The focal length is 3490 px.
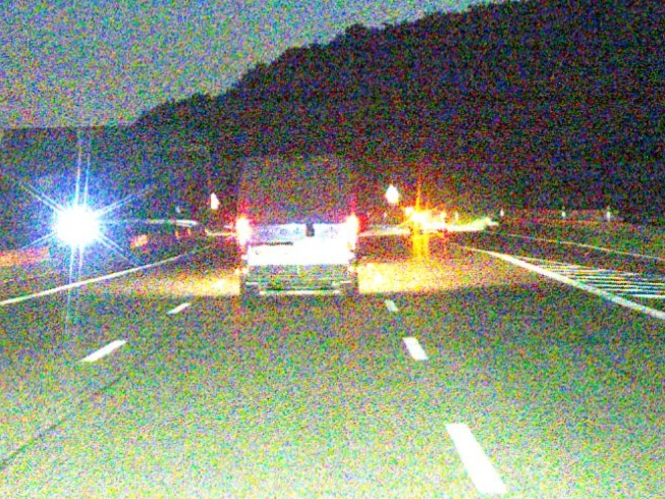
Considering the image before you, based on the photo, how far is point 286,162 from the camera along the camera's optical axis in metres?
56.7

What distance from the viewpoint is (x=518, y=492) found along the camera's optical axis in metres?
20.0

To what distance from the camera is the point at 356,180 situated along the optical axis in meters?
56.7

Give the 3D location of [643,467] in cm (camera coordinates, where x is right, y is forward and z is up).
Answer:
(195, 2188, -136)

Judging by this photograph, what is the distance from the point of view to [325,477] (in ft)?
69.1

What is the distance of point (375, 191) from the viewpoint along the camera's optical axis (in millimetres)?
56679

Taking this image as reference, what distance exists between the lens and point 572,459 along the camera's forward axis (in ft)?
74.2

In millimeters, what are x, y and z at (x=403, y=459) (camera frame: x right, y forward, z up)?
(458, 22552, -1348)

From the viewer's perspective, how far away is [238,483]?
20428 millimetres

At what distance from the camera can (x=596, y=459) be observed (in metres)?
22.6

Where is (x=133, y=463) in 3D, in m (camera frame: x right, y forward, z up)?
(-1.26, 22.10, -1.35)

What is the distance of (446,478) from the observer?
68.6 ft
